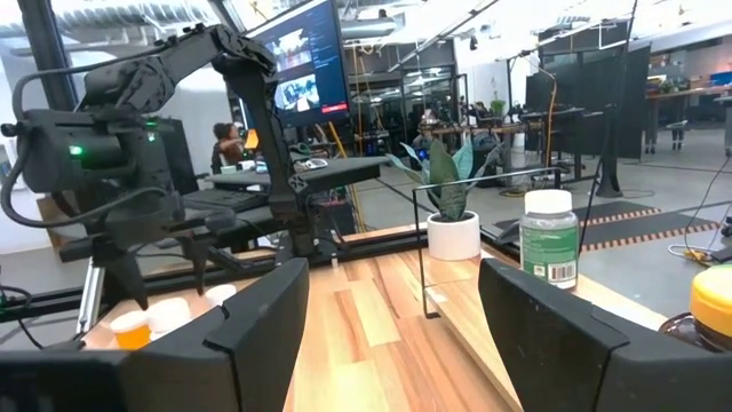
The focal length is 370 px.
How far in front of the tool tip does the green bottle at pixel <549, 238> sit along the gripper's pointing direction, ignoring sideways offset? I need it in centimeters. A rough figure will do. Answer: 28 centimeters.
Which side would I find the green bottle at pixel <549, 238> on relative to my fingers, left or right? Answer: Right.
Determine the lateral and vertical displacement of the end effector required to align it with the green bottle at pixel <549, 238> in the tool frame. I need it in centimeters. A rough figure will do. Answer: 20 centimeters right, then 12 centimeters down.
